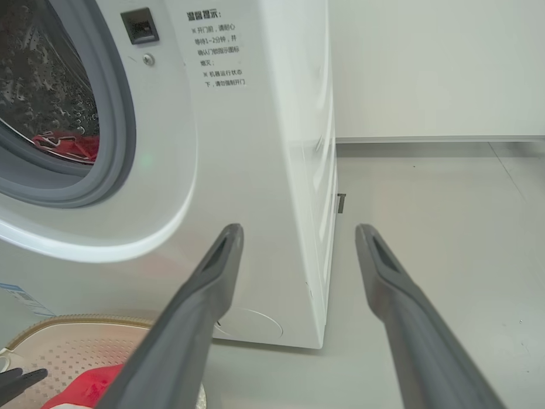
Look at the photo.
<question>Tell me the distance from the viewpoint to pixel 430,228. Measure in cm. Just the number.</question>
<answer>60.4</answer>
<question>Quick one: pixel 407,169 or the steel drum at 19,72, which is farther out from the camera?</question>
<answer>pixel 407,169</answer>
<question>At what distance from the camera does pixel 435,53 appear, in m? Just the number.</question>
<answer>0.623</answer>
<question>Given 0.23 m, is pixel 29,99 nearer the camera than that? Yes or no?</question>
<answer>No</answer>
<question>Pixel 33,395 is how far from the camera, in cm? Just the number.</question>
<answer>39.2</answer>
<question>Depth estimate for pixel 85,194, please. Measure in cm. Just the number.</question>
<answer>31.5</answer>
